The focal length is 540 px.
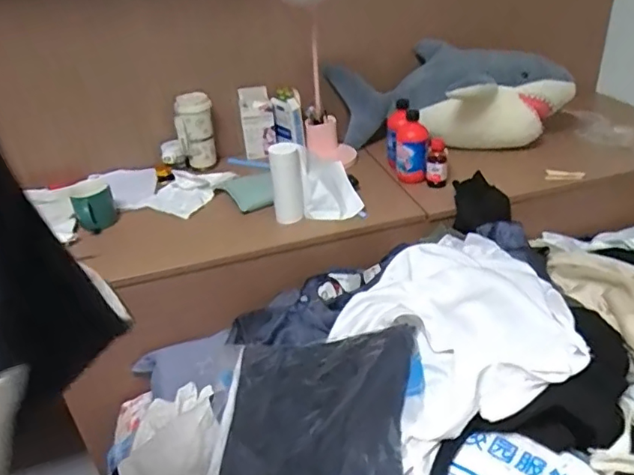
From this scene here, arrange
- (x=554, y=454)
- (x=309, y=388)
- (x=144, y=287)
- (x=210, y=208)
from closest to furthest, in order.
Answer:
1. (x=554, y=454)
2. (x=309, y=388)
3. (x=144, y=287)
4. (x=210, y=208)

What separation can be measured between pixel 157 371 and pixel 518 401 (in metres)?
0.703

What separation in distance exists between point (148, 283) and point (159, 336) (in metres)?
0.125

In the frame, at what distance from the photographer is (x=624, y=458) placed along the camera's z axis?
0.610 m

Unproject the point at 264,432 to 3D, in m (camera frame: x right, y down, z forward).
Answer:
(-0.069, 0.256, 0.712)

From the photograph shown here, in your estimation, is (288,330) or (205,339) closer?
(288,330)

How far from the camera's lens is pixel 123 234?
1.162 meters

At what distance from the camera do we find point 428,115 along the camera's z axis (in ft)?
4.214

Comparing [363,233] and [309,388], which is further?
[363,233]

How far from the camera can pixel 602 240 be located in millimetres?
1213

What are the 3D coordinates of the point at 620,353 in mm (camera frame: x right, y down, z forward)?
(407, 155, 726)

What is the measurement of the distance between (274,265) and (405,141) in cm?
41.1

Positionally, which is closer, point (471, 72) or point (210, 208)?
point (210, 208)

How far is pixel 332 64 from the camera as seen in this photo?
1402 mm

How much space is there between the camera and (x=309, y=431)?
70.0cm

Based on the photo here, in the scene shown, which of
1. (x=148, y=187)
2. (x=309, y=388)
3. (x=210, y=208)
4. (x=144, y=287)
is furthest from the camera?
(x=148, y=187)

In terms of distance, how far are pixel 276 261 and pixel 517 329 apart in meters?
0.488

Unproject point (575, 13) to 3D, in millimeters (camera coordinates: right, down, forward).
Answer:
(790, -687, 1661)

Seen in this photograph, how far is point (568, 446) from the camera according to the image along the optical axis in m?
0.649

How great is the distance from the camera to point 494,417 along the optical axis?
686 millimetres

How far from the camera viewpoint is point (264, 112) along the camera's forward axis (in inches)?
54.14

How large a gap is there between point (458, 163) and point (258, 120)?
0.513 meters

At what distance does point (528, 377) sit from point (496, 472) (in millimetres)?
123
